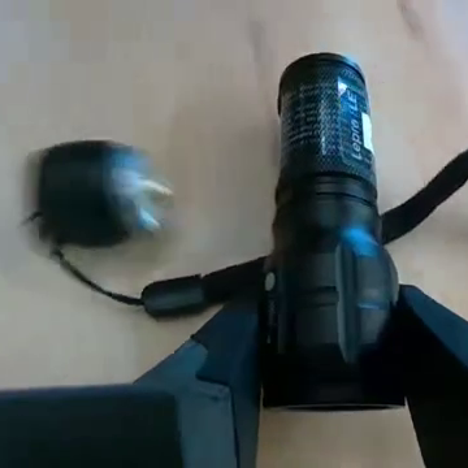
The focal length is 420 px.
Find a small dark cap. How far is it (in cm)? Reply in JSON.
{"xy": [91, 195], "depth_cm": 10.2}
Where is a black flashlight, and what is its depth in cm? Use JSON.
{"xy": [325, 234], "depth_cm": 9.3}
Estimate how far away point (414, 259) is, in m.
0.125
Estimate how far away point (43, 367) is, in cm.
10.3
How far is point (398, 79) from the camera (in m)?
0.156
